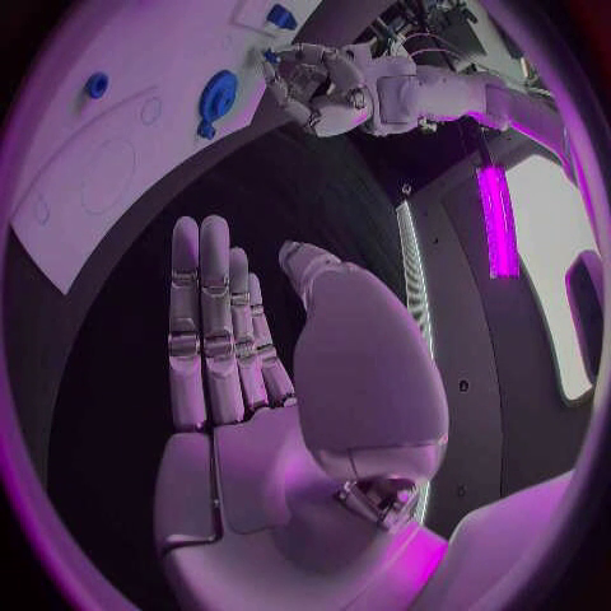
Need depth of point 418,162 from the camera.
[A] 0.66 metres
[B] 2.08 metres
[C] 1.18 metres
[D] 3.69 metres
[B] 2.08 metres
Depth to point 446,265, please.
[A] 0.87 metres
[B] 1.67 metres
[B] 1.67 metres
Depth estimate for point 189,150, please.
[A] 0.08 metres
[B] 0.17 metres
[B] 0.17 metres
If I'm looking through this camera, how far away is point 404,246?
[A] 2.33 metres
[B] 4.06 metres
[A] 2.33 metres
